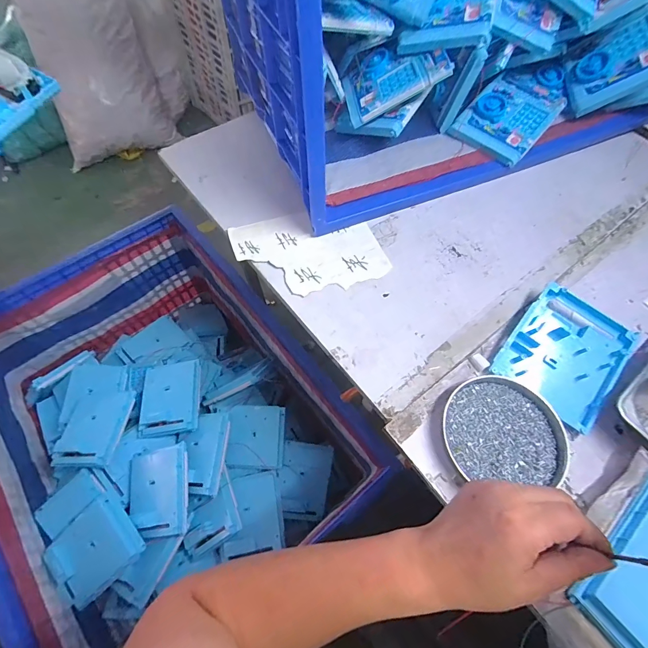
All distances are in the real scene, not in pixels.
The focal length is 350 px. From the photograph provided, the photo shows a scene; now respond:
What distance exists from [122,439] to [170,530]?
0.229 meters

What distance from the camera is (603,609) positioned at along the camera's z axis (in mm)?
302

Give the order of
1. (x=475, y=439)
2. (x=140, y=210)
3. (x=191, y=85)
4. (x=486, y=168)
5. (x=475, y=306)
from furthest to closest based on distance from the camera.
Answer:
(x=191, y=85) → (x=140, y=210) → (x=486, y=168) → (x=475, y=306) → (x=475, y=439)

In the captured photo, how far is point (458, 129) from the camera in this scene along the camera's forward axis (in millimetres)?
617

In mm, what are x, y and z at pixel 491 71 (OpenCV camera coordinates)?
(284, -429, 602)

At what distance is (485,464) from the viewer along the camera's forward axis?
396 millimetres

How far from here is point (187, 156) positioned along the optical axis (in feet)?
2.055

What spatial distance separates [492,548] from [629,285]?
0.497m

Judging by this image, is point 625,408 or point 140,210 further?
point 140,210

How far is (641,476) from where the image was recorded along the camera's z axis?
14.62 inches

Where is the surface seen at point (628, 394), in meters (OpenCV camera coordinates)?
(0.358, 0.083, 0.417)

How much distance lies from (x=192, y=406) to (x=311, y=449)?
0.945 ft

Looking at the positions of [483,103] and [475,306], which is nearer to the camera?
[475,306]

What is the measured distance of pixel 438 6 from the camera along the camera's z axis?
0.526m

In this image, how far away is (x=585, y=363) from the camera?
0.451 metres

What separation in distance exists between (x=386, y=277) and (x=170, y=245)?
70.7cm

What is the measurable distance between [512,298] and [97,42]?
171.0 cm

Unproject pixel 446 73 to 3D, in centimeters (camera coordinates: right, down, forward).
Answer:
(17.9, -36.7, 52.0)

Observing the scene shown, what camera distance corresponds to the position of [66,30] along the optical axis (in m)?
1.252

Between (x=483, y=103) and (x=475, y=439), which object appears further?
(x=483, y=103)

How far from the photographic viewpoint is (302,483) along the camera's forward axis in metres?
0.798

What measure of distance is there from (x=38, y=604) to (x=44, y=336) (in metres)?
0.593

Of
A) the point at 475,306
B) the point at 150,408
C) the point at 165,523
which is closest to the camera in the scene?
the point at 475,306
